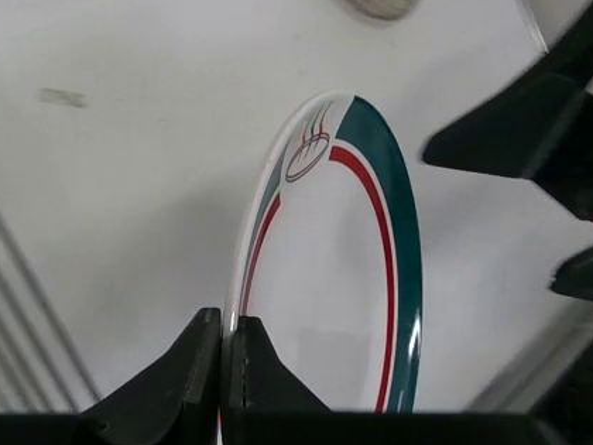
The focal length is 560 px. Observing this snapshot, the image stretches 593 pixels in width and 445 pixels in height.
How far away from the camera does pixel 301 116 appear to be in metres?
0.169

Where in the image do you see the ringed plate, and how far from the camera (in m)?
(335, 288), 0.215 m

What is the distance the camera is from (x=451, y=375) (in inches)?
20.36

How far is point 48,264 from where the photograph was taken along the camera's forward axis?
339mm

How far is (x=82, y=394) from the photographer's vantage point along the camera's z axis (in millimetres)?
335

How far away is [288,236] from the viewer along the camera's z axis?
183mm

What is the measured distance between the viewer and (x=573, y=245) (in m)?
0.664

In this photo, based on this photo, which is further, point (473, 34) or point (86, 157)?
point (473, 34)

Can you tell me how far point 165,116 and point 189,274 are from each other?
11.7 centimetres

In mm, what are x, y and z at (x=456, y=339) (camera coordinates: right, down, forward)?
(150, 111, 530)

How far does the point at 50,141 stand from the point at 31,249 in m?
0.072

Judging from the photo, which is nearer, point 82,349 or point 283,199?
point 283,199

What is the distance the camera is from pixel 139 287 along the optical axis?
369 millimetres

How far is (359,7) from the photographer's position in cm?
53.5

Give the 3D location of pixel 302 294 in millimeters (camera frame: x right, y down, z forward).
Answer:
(2, 25, 195)

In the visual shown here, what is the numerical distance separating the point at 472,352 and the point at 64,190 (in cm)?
39.8

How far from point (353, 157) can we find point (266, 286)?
66 mm

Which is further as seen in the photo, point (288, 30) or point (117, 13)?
point (288, 30)
